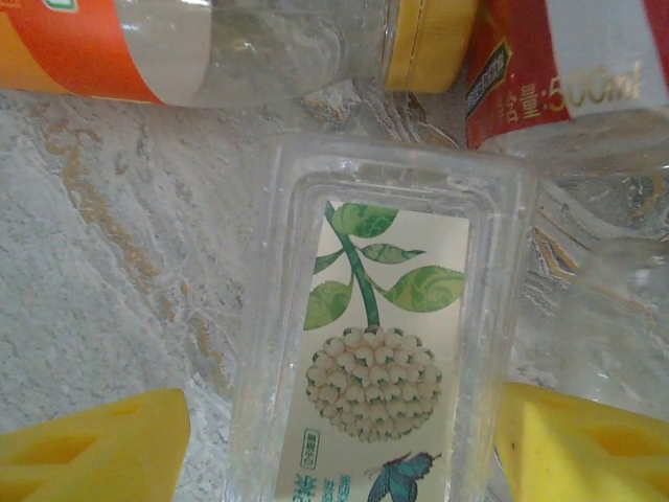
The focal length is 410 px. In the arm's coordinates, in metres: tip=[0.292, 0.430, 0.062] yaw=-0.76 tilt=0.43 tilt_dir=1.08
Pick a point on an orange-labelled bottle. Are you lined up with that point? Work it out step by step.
Orange-labelled bottle: at (157, 47)
Where the gripper would land: (340, 406)
Error right in the image ≈ -0.038 m
Error up in the image ≈ 0.081 m
Image right, in the arm's axes = (cos(yaw), sin(yaw)) = (cos(-0.76), sin(-0.76)) = (0.725, -0.689)
Image up, in the arm's axes = (-sin(yaw), cos(yaw)) = (0.689, 0.725)
Move = error right × image right + error up × image up = -0.038 × (0.725, -0.689) + 0.081 × (0.689, 0.725) = (0.028, 0.085) m
Target = tip + move = (0.292, 0.430) + (0.028, 0.085) = (0.320, 0.515) m
Length of the move = √(0.028² + 0.085²) = 0.089 m
Lined up (within 0.02 m)? 0.089 ≥ 0.02, so no
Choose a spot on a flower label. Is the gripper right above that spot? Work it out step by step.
Flower label: at (382, 345)
Where the gripper would land: (340, 406)
Error right in the image ≈ 0.010 m
Error up in the image ≈ 0.019 m
Image right, in the arm's axes = (cos(yaw), sin(yaw)) = (cos(-0.76), sin(-0.76)) = (0.725, -0.689)
Image up, in the arm's axes = (-sin(yaw), cos(yaw)) = (0.689, 0.725)
Move = error right × image right + error up × image up = 0.010 × (0.725, -0.689) + 0.019 × (0.689, 0.725) = (0.020, 0.007) m
Target = tip + move = (0.292, 0.430) + (0.020, 0.007) = (0.312, 0.437) m
Length of the move = √(0.020² + 0.007²) = 0.021 m
Lined up (within 0.02 m)? 0.021 ≥ 0.02, so no
